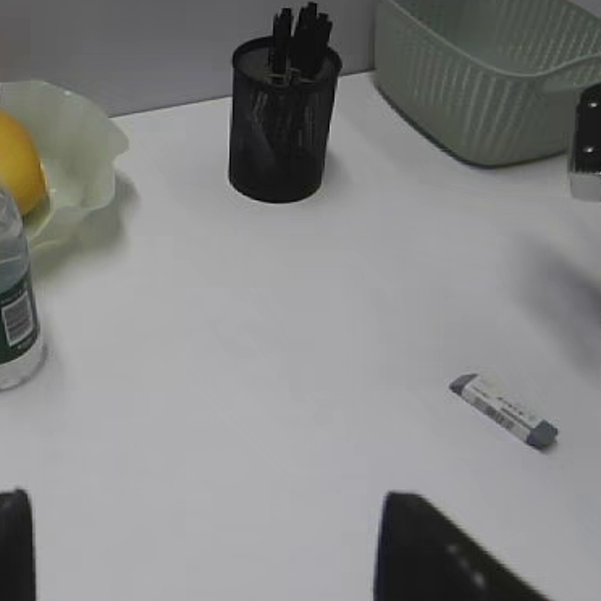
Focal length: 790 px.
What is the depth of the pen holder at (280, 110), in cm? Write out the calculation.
True span: about 10.0 cm
Edge pixels: (281, 201), (286, 67)
Apparent span = sqrt((286 - 281)^2 + (201 - 67)^2) = 134 px
Depth = focal length * true span / apparent span = 790 * 10.0 / 134 = 59.0 cm
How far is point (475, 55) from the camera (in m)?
0.790
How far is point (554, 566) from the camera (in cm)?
40.8
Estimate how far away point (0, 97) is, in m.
0.649
